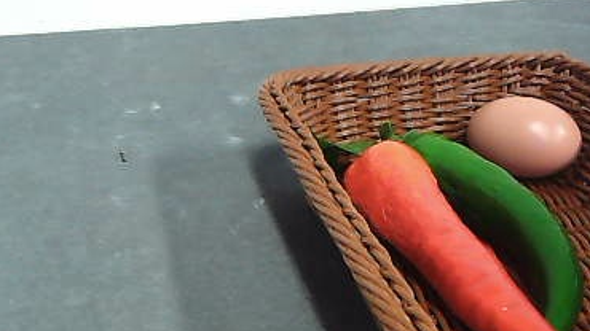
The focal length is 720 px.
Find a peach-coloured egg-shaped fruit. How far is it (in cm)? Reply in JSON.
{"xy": [523, 134], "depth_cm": 39.3}
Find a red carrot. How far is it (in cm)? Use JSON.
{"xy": [444, 250], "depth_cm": 30.7}
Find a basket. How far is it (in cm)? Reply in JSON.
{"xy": [396, 328], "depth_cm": 23.2}
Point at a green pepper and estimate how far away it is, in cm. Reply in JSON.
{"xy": [515, 218], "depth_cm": 33.2}
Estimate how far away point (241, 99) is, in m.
0.559
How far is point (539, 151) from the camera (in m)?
0.390
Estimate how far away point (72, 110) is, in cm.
54.8
